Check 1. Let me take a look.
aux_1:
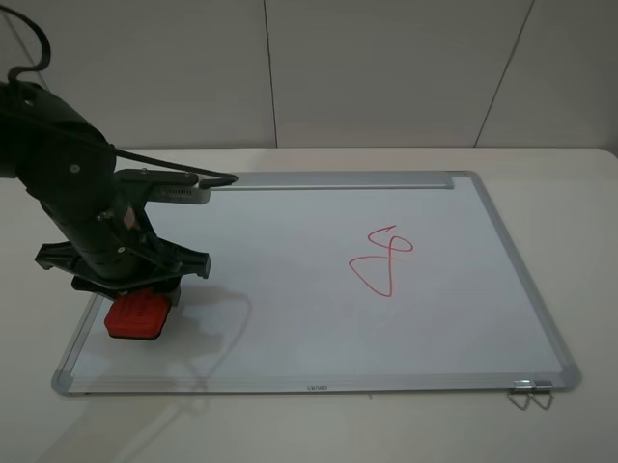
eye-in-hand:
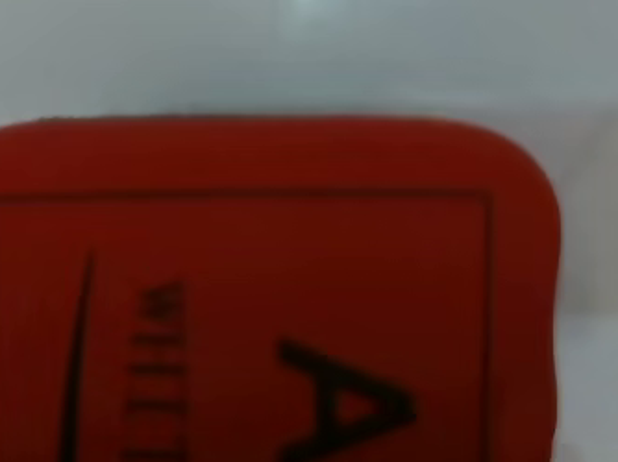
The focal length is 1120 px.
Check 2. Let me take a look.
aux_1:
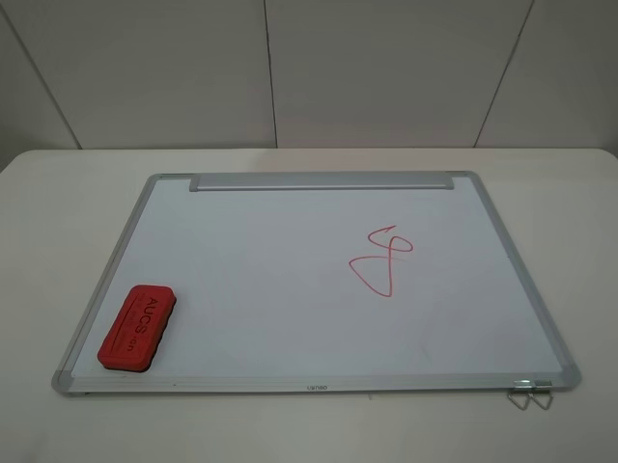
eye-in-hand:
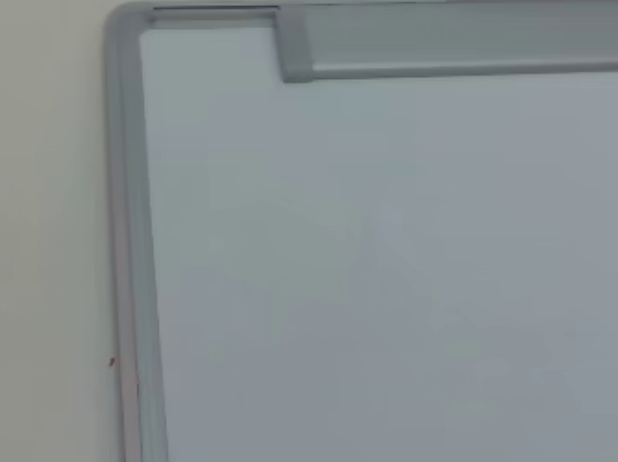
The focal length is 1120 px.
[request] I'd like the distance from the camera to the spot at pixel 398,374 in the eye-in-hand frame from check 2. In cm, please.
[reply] 40.8
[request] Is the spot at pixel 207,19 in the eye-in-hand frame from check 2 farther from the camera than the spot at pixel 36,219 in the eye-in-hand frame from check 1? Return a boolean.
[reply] True
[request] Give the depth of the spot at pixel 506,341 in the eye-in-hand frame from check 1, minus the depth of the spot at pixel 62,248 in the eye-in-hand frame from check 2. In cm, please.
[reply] -32.8
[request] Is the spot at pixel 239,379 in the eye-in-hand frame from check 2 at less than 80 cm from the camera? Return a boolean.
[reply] True
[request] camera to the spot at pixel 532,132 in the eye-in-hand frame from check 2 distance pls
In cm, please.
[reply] 47.5
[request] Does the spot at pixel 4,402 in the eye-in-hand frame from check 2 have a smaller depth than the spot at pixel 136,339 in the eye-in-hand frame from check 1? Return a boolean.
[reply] False
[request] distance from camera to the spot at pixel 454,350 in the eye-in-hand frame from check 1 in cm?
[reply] 9.0
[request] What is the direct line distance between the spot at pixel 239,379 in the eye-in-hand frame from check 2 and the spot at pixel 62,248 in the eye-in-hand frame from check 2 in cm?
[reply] 8.5
